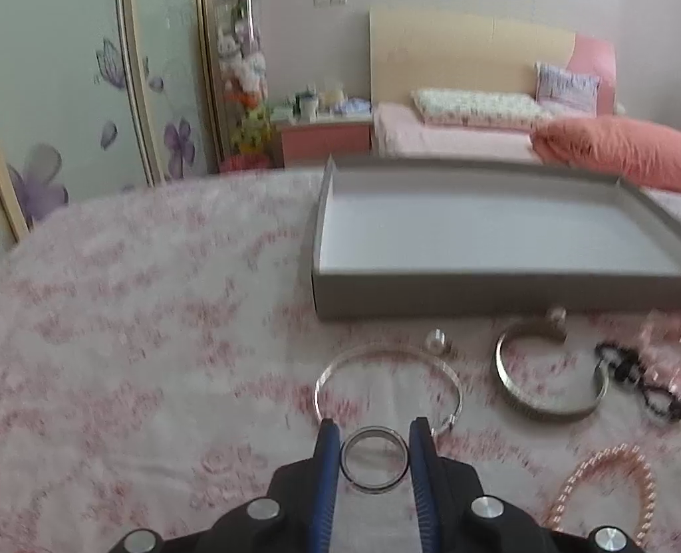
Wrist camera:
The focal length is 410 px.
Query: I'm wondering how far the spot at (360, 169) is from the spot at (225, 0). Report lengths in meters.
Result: Approx. 2.029m
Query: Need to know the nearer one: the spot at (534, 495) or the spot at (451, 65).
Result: The spot at (534, 495)
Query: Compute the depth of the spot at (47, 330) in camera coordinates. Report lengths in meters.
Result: Approx. 0.256m
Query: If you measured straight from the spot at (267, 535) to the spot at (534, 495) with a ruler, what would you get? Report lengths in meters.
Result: Approx. 0.131m
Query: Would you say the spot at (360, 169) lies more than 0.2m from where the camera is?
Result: Yep
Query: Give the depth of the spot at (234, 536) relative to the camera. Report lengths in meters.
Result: Approx. 0.059m
